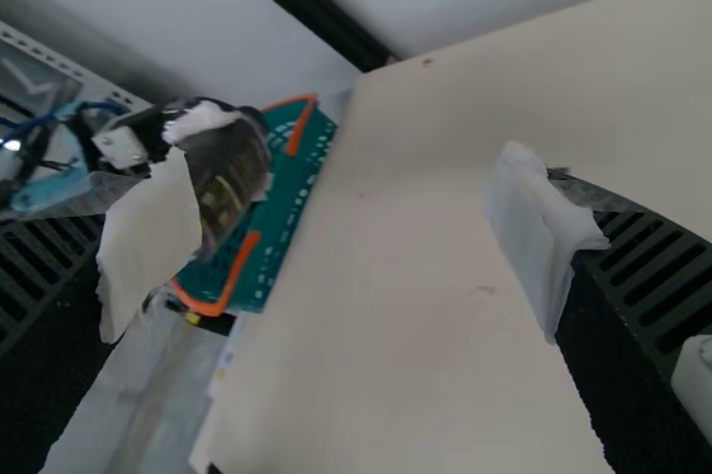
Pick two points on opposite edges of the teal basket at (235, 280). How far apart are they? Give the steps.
Physical size ≈ 35.9 cm
Opposite edges: (207, 315), (318, 109)
Size in the image = √((318 - 207)² + (315 - 109)²) = 234 px
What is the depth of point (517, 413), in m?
0.382
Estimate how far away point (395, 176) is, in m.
0.632
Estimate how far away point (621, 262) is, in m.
0.081
